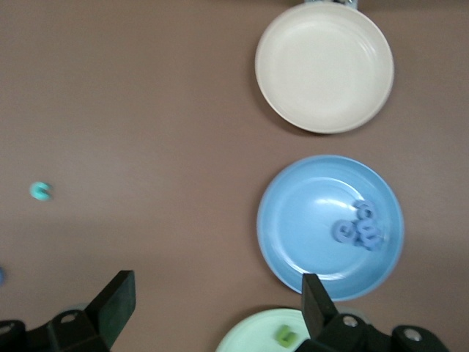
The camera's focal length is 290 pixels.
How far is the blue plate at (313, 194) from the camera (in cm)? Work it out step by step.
Real span: about 19.9 cm
Opposite edges: (258, 210), (402, 242)
Span in the image = sqrt((402 - 258)^2 + (242 - 210)^2) = 148 px
Depth = focal length * real span / span in the image = 290 * 19.9 / 148 = 39.0 cm
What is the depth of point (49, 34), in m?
0.442
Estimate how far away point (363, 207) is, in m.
0.401
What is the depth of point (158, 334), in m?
0.400
